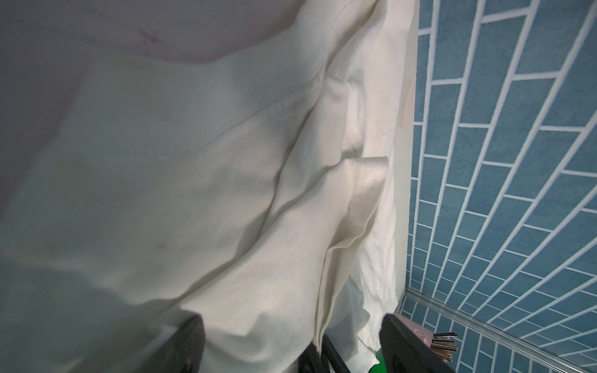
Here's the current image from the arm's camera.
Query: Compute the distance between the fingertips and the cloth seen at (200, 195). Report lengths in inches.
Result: ~2.6 inches.
